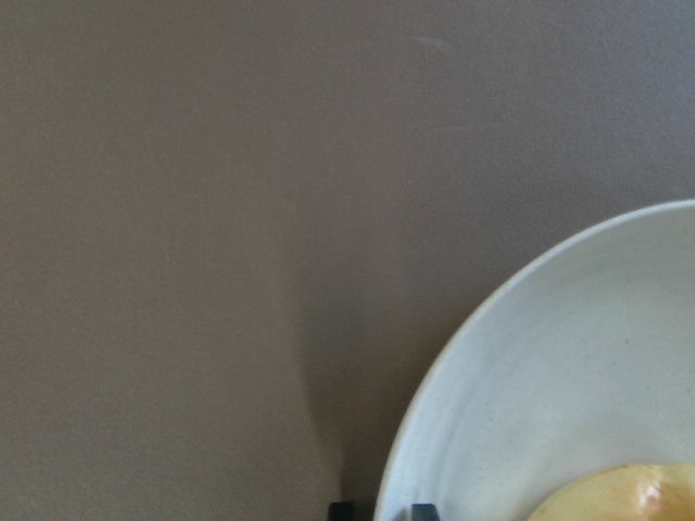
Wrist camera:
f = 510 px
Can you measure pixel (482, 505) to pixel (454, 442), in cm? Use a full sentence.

The distance from pixel (482, 505) to pixel (454, 442) is 2.3 cm.

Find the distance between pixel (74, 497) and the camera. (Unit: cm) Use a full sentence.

In this image, the depth of pixel (74, 497) is roughly 14.9 cm.

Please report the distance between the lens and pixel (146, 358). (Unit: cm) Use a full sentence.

The camera's distance to pixel (146, 358) comes out to 15.1 cm.

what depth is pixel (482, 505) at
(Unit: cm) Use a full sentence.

The range from the camera to pixel (482, 505) is 15.7 cm.

